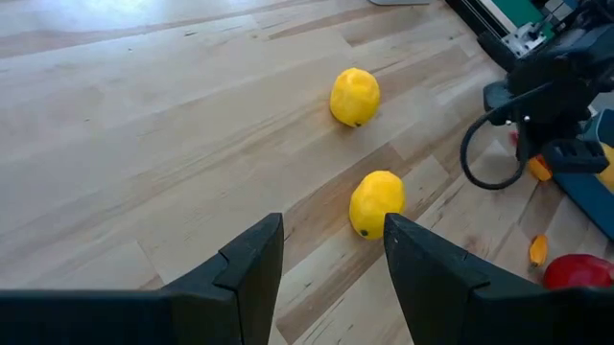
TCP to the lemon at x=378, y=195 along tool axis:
0.150 m
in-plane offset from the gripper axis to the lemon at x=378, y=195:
0.049 m to the right, 0.053 m down
